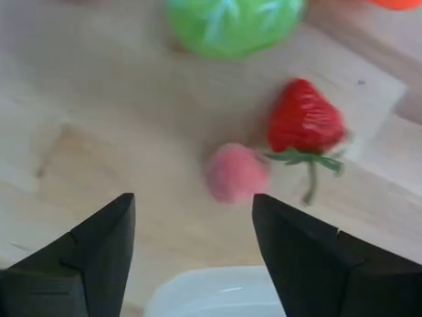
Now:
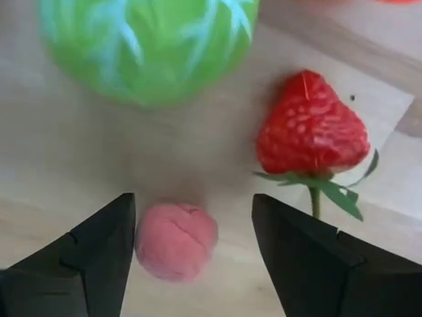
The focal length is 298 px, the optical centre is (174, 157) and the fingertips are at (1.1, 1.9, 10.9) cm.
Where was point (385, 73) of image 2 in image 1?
[387, 67]
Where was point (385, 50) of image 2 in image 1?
[388, 49]
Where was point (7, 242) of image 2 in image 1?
[90, 170]
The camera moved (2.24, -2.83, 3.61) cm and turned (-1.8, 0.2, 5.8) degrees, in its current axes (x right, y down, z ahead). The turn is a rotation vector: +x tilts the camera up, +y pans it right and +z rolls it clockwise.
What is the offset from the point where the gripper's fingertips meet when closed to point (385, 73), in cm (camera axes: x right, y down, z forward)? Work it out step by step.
Same point in image 1: (387, 67)
Lens distortion: small
Corrected for the turn = (387, 67) rotated by (1.8, -0.2, -5.8) degrees = (377, 36)
Parallax in y = 36 - 73 = -37 px
Pixels from centre = 36 - 157 = -121 px
Depth = (focal length * move down - pixels from centre * move ahead) / parallax = (298 * (-2.83) - (-121) * 3.61) / (-37) = (-843.34 - (-436.81)) / (-37) = -406.53 / (-37) = 11.0 cm
Right of the camera = (x - centre x) * depth / focal length = (385 - 174) * 11.0 / 298 = 7.8 cm
Down from the camera = (y - centre y) * depth / focal length = (73 - 157) * 11.0 / 298 = -3.1 cm
Offset = (right, down, depth) - fingertips = (7.8, -3.1, 11.0) - (1.1, 1.9, 10.9) = (6.7, -5.0, 0.1) cm
Between the fingers? no
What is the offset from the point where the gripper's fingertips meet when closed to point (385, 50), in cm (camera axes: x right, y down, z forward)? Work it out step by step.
Same point in image 1: (388, 49)
Lens distortion: small
Corrected for the turn = (388, 49) rotated by (1.8, -0.2, -5.8) degrees = (377, 17)
Parallax in y = 17 - 50 = -33 px
Pixels from centre = 17 - 157 = -140 px
Depth = (focal length * move down - pixels from centre * move ahead) / parallax = (298 * (-2.83) - (-140) * 3.61) / (-33) = (-843.34 - (-505.4)) / (-33) = -337.94 / (-33) = 10.2 cm
Right of the camera = (x - centre x) * depth / focal length = (385 - 174) * 10.2 / 298 = 7.2 cm
Down from the camera = (y - centre y) * depth / focal length = (50 - 157) * 10.2 / 298 = -3.7 cm
Offset = (right, down, depth) - fingertips = (7.2, -3.7, 10.2) - (1.1, 1.9, 10.9) = (6.1, -5.6, -0.7) cm
Between the fingers? no
